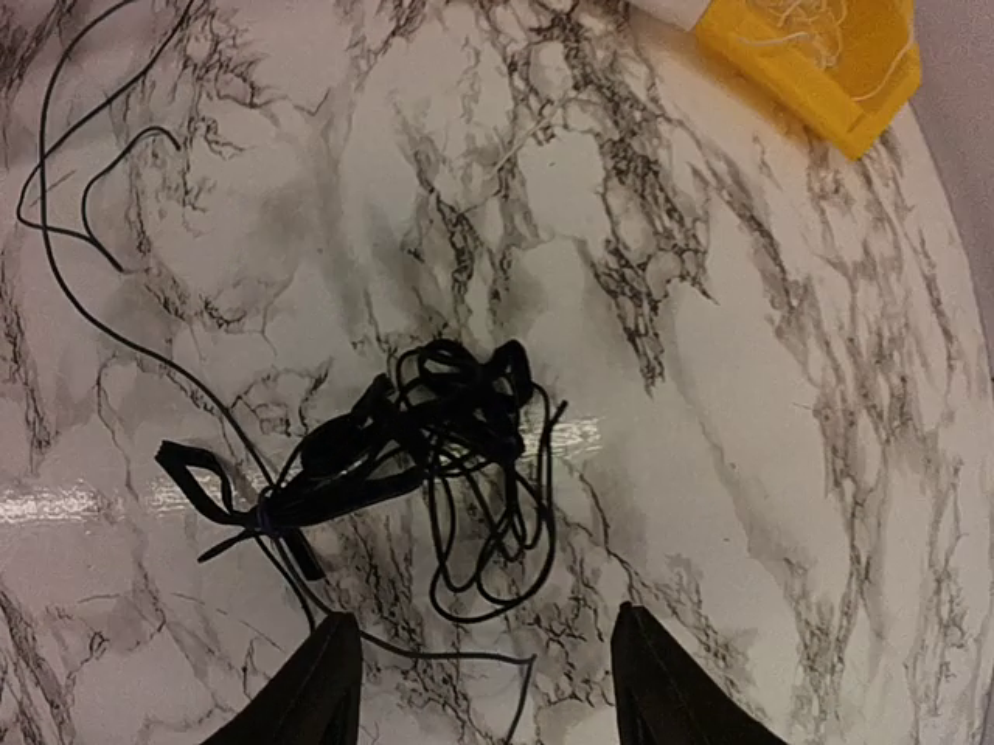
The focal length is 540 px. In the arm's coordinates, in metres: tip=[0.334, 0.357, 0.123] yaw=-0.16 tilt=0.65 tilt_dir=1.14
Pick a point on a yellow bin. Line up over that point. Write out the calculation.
Yellow bin: at (850, 100)
Going straight down, the gripper lands at: (432, 551)
Offset right in the image ≈ 0.218 m
Offset up in the image ≈ 0.218 m
Image right, in the arm's axes = (cos(yaw), sin(yaw)) = (cos(-0.16), sin(-0.16)) = (0.987, -0.159)
Image up, in the arm's axes = (-sin(yaw), cos(yaw)) = (0.159, 0.987)
Move = offset right × image right + offset up × image up = 0.218 × (0.987, -0.159) + 0.218 × (0.159, 0.987) = (0.250, 0.181) m
Goal = tip + move = (0.334, 0.357) + (0.250, 0.181) = (0.584, 0.538) m
Distance to move = √(0.250² + 0.181²) = 0.309 m
Lined up before the move (within 0.02 m)? 0.309 ≥ 0.02, so no
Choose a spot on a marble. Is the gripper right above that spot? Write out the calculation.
Marble: at (743, 301)
Going straight down, the gripper lands at: (432, 551)
Offset right in the image ≈ 0.148 m
Offset up in the image ≈ 0.107 m
Image right, in the arm's axes = (cos(yaw), sin(yaw)) = (cos(-0.16), sin(-0.16)) = (0.987, -0.159)
Image up, in the arm's axes = (-sin(yaw), cos(yaw)) = (0.159, 0.987)
Move = offset right × image right + offset up × image up = 0.148 × (0.987, -0.159) + 0.107 × (0.159, 0.987) = (0.163, 0.082) m
Goal = tip + move = (0.334, 0.357) + (0.163, 0.082) = (0.497, 0.439) m
Distance to move = √(0.163² + 0.082²) = 0.182 m
Lined up (within 0.02 m)? 0.182 ≥ 0.02, so no
